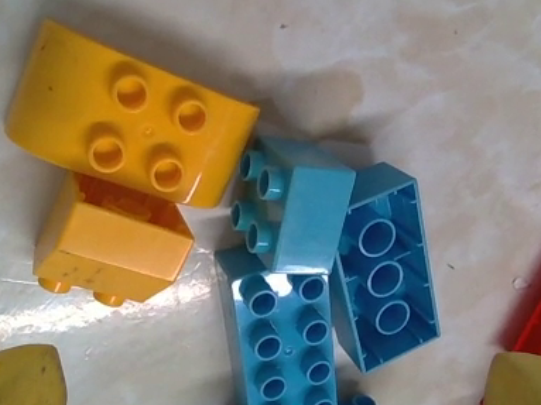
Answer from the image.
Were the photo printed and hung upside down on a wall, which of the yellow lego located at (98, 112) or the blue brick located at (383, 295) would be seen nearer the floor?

the yellow lego

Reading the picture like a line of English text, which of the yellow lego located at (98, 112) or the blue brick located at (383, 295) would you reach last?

the blue brick

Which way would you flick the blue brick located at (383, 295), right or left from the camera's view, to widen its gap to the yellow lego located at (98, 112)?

right

